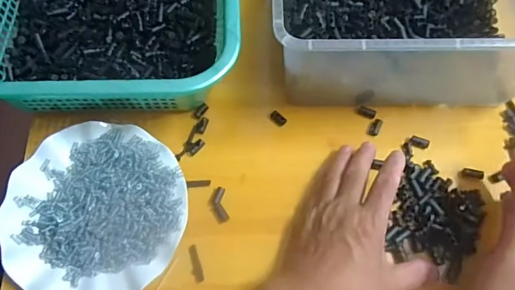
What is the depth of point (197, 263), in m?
0.415
